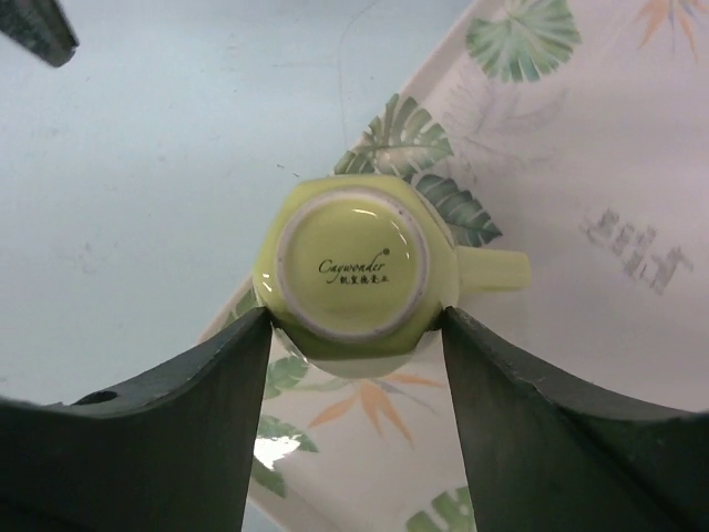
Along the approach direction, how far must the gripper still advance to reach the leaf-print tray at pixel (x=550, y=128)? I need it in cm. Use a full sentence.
For the fingertips to be even with the leaf-print tray at pixel (x=550, y=128), the arm must advance 14 cm.
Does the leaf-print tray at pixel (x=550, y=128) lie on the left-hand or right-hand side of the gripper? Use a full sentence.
Measured against the claw, the leaf-print tray at pixel (x=550, y=128) lies right.
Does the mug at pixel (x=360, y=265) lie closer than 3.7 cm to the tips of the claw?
yep
